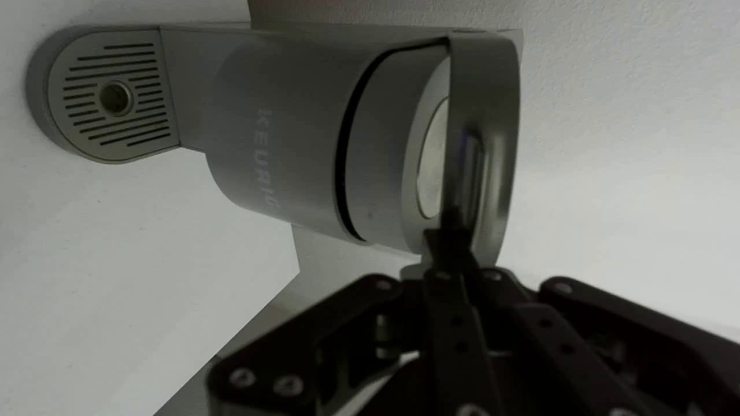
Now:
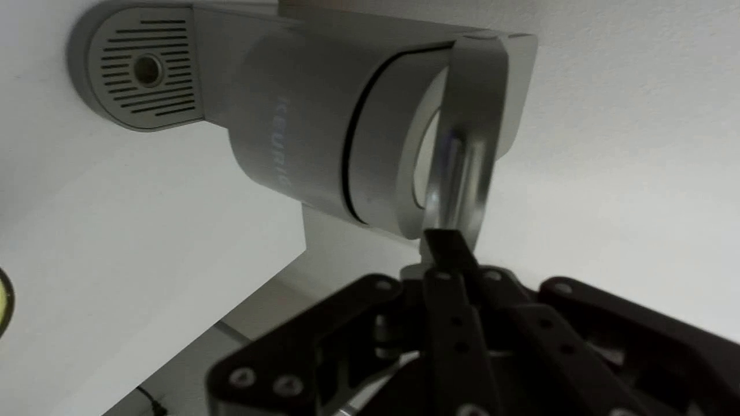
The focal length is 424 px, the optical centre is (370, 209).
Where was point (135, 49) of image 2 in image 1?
[100, 77]
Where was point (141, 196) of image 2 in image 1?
[119, 233]
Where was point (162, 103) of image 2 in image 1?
[134, 132]
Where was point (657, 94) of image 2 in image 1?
[645, 81]
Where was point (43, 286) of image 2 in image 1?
[16, 343]
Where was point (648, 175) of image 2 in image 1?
[645, 164]
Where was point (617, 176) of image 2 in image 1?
[613, 168]
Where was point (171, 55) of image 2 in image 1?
[141, 81]
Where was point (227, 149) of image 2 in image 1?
[209, 176]
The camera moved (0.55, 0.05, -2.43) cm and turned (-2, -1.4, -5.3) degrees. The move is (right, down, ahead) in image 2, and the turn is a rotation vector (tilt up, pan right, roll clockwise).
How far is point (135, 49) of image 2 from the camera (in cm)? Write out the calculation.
Match in image 1: (100, 77)
Lens distortion: small
Without the rotation = (100, 77) rotated by (2, 1.4, 5.3) degrees = (125, 39)
Parallax in x = 125 - 135 = -10 px
Pixels from centre = 125 - 370 = -245 px
Depth = (focal length * move right - pixels from centre * move ahead) / parallax = (424 * 0.55 - (-245) * (-2.43)) / (-10) = (233.2 - 595.35) / (-10) = -362.15 / (-10) = 36.2 cm
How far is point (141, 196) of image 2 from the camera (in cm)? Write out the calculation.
Match in image 1: (119, 233)
Lens distortion: small
Without the rotation = (119, 233) rotated by (2, 1.4, 5.3) degrees = (132, 195)
Parallax in x = 132 - 141 = -9 px, too small to triangulate
Depth ≈ 43.4 cm
